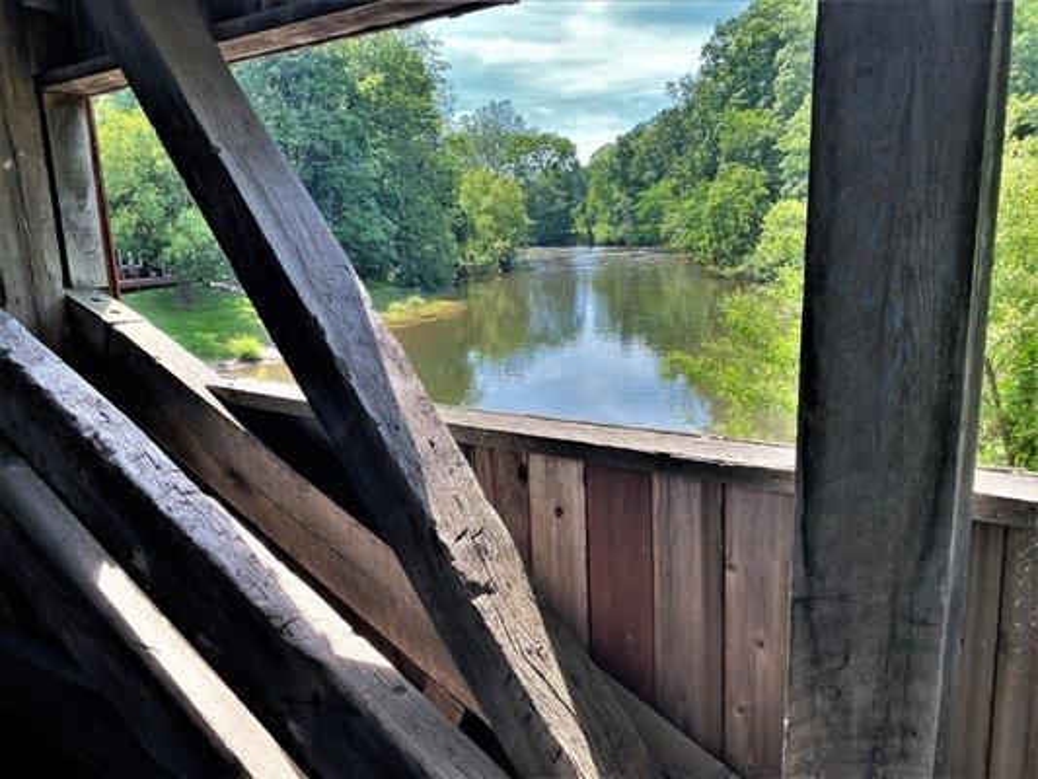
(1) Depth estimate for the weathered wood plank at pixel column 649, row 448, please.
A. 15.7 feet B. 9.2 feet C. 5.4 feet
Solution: B
